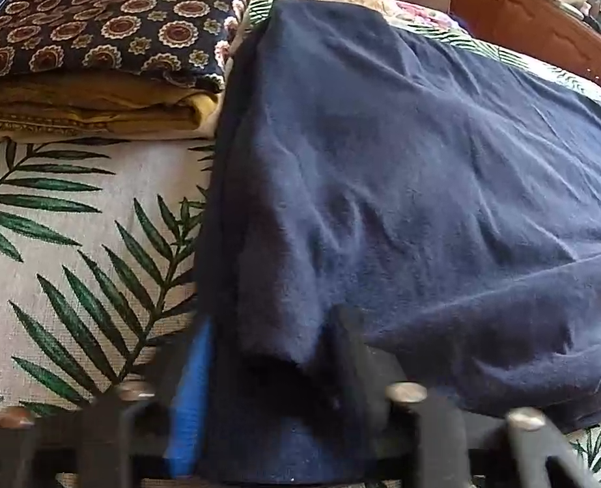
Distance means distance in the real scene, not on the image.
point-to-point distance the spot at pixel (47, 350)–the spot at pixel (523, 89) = 0.385 metres
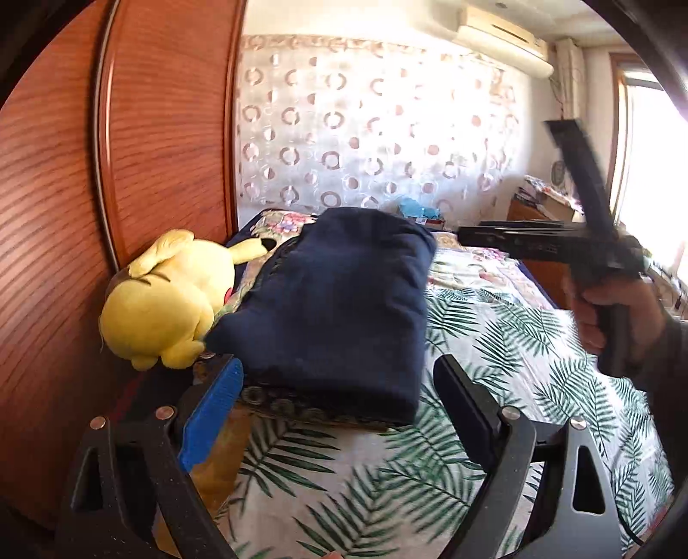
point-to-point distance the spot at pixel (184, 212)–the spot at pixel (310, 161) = 1.327 metres
